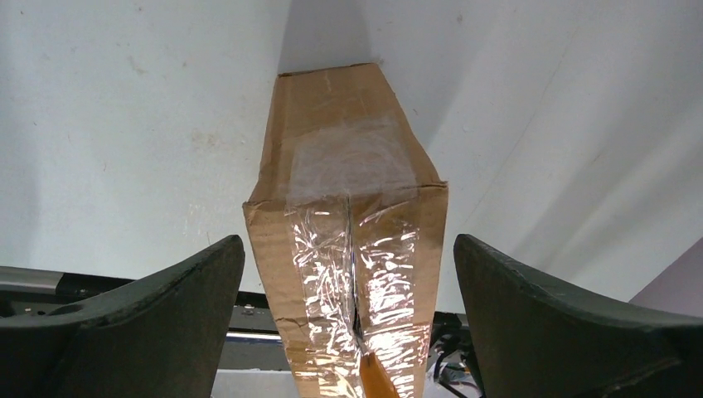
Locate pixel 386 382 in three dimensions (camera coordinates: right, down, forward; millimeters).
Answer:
(14, 80, 156)

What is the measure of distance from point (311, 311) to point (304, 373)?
0.157 feet

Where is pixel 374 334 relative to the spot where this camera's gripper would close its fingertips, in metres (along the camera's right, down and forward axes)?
(0.012, 0.049, 0.026)

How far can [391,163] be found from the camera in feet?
0.50

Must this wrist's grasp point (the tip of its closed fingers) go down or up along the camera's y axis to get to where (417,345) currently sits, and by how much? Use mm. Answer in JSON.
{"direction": "down", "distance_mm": 58}

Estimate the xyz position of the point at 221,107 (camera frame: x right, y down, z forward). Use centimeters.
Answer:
(-10.0, -7.0, 26.8)

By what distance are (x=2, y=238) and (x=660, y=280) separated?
2.815 feet

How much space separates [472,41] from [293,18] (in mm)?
143

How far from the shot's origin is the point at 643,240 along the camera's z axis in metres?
0.51

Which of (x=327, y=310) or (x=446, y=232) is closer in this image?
(x=327, y=310)

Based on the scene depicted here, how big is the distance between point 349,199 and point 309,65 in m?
0.17

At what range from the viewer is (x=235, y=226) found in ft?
1.09

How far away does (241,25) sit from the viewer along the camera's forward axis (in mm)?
240

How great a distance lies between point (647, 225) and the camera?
491 mm

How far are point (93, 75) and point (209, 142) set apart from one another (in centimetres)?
8.4

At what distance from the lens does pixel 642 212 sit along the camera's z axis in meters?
0.47

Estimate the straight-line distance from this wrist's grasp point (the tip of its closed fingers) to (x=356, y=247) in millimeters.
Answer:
5

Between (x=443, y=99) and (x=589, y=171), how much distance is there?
8.61 inches

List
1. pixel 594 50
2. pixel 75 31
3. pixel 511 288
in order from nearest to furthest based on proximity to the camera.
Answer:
pixel 511 288 → pixel 75 31 → pixel 594 50

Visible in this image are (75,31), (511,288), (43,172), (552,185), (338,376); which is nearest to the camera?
(511,288)

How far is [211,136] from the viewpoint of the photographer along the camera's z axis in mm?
279

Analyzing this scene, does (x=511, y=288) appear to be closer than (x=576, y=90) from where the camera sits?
Yes

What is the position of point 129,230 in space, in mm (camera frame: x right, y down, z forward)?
(-197, 27, 310)

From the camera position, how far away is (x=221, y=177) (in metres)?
0.30

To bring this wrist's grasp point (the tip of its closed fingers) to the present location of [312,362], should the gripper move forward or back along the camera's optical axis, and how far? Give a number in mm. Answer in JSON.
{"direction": "forward", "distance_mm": 34}

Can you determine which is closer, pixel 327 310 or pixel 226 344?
pixel 327 310

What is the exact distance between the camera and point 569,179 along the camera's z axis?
15.79 inches
